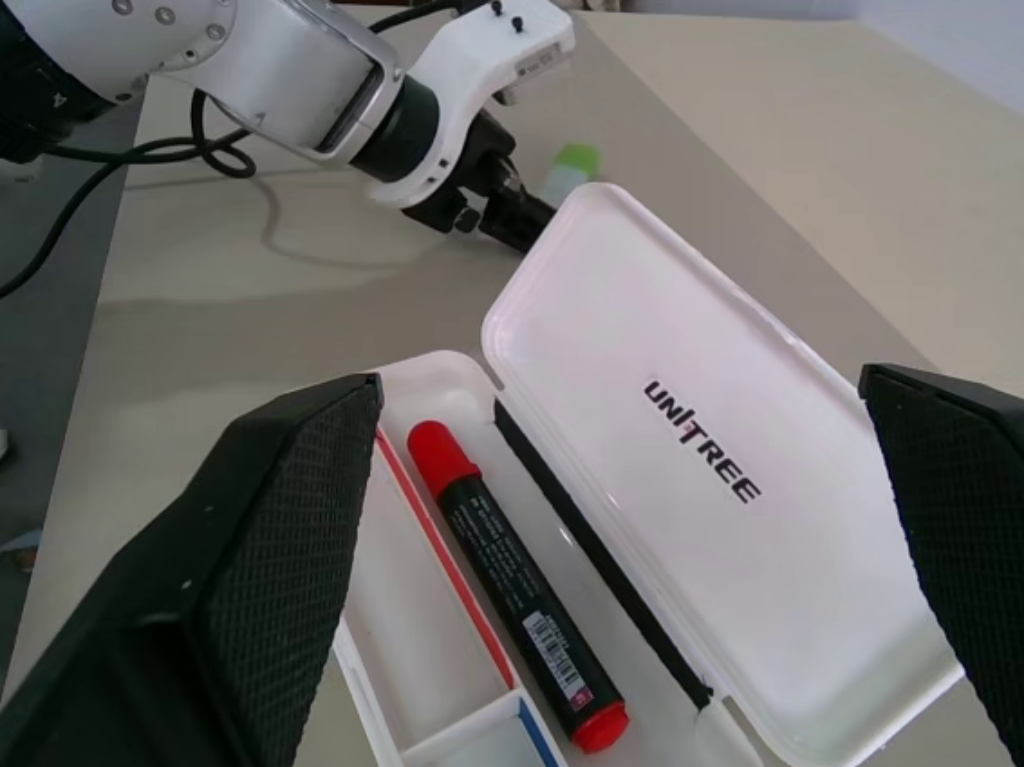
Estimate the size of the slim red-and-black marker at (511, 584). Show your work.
Real size ≈ 12.9 cm
Edges: (414, 428), (611, 743)
Apparent size = √((611 - 414)² + (743 - 428)²) = 372 px
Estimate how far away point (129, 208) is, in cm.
37.0
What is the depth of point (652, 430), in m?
0.25
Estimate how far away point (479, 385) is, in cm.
29.9
